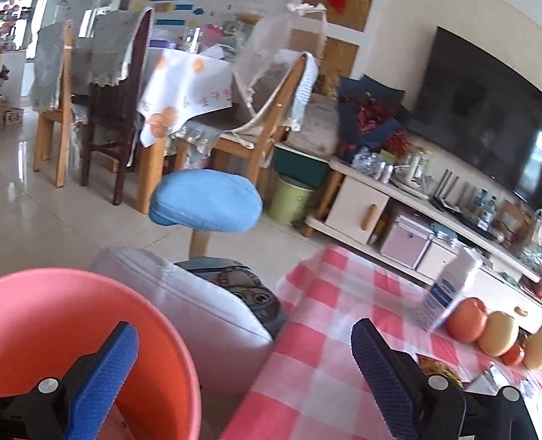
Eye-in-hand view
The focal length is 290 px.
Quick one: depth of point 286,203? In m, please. 1.56 meters, roughly.
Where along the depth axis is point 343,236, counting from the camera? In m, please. Close to 1.48 meters.
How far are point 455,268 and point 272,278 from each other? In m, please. Close to 0.86 meters.
